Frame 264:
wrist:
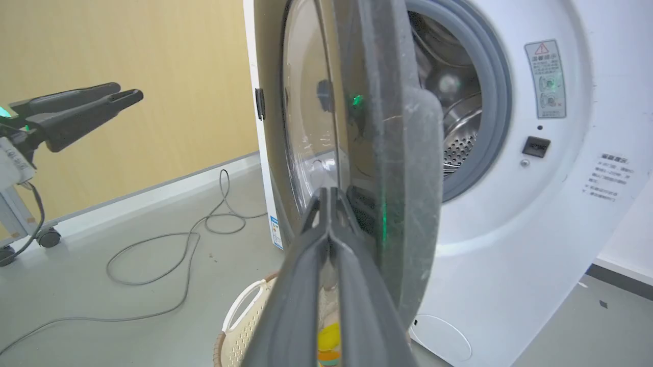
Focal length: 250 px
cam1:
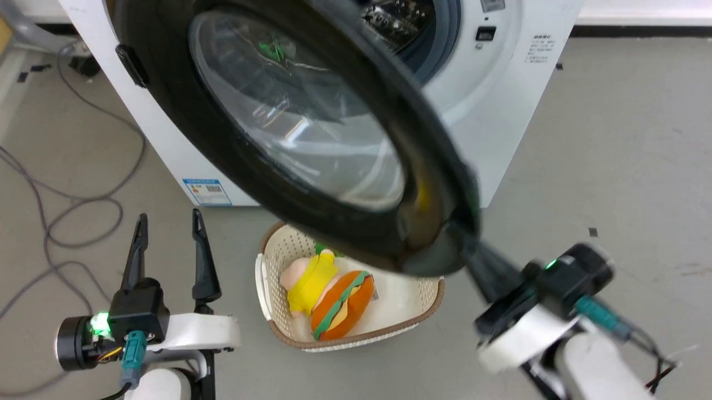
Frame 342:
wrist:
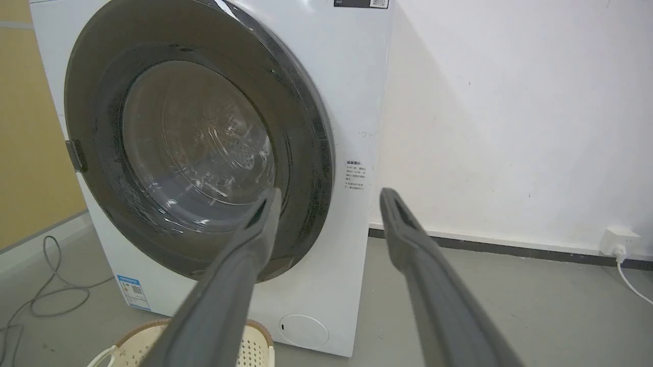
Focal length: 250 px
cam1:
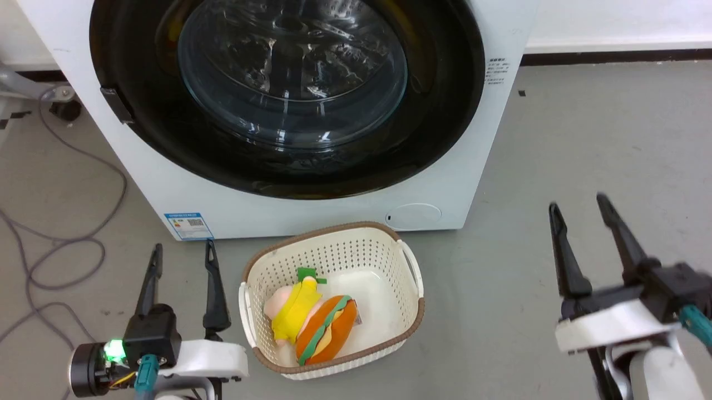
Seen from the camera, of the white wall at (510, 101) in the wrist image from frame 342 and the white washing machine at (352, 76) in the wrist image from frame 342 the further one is the white wall.
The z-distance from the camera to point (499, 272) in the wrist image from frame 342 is 843 millimetres.
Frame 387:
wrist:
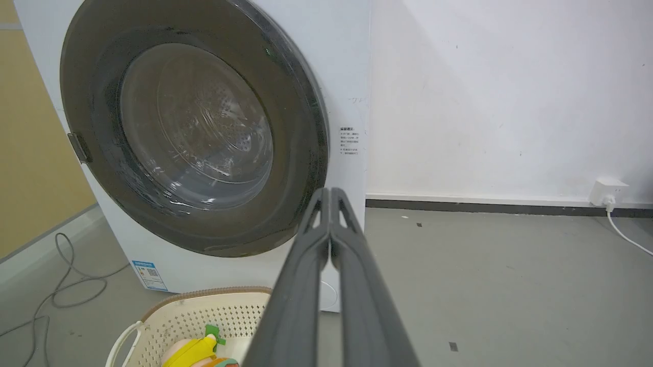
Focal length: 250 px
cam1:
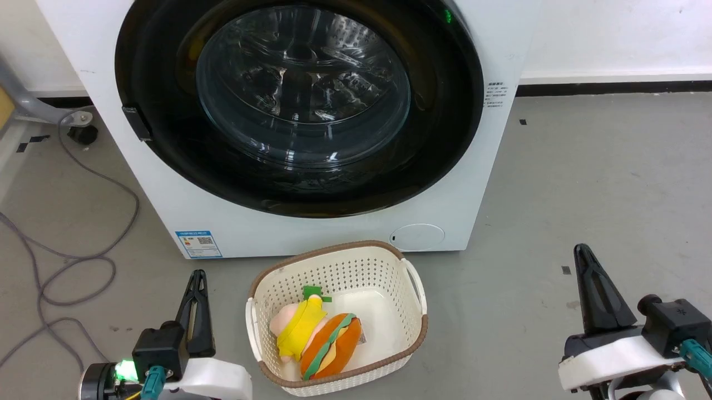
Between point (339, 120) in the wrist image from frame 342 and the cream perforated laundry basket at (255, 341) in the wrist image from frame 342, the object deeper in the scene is the cream perforated laundry basket at (255, 341) in the wrist image from frame 342.
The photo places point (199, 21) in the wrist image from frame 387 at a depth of 326 millimetres.
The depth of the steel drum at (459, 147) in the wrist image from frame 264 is 348 millimetres.
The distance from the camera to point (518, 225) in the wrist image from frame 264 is 313 millimetres.
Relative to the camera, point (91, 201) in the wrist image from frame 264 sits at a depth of 831 millimetres.
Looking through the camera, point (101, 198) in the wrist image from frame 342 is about 470 millimetres away.
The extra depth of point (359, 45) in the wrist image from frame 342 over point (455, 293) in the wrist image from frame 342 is 247 millimetres.
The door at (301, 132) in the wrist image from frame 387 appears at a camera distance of 372 millimetres.
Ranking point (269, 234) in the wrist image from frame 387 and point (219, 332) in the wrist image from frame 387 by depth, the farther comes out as point (219, 332) in the wrist image from frame 387.
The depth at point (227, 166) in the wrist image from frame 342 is 481 millimetres.
